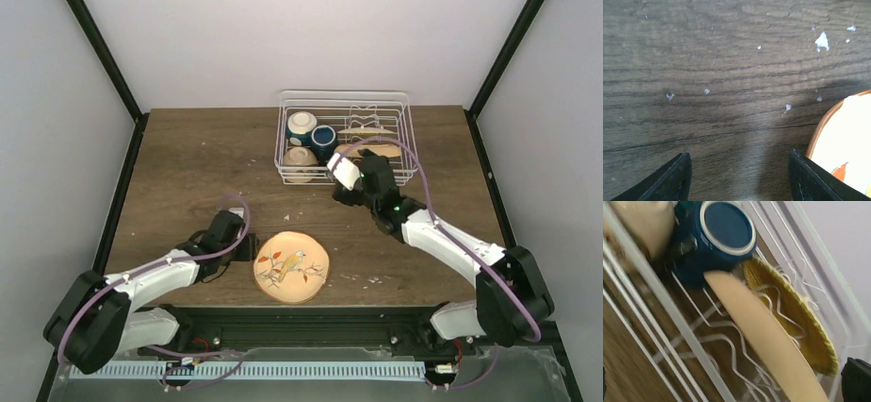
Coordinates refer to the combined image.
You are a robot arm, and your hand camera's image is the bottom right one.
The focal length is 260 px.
Relative to the end effector, the cream plate at (772, 340) falls on the right.
The axial distance from the jaws to the cream plate at (772, 340) is 72 mm.
